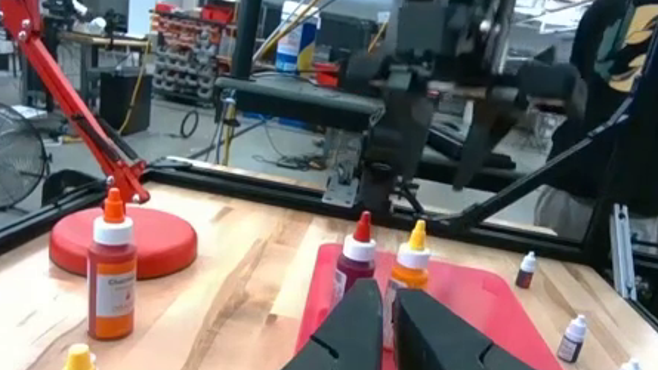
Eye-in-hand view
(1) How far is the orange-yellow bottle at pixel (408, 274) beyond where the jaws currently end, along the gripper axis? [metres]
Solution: ~0.286 m
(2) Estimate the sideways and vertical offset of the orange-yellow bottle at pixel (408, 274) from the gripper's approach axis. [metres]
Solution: 0.042 m right; 0.135 m down
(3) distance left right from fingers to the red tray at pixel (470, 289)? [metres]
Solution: 0.123 m right
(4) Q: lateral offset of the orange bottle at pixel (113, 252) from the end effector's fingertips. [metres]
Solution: 0.188 m left
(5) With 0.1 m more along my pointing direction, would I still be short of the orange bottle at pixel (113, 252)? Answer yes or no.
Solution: Yes
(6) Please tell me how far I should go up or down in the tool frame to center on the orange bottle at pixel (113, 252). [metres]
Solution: 0.090 m down
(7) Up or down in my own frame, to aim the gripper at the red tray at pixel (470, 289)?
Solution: Down
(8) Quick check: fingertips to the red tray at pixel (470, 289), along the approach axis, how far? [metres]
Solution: ~0.374 m
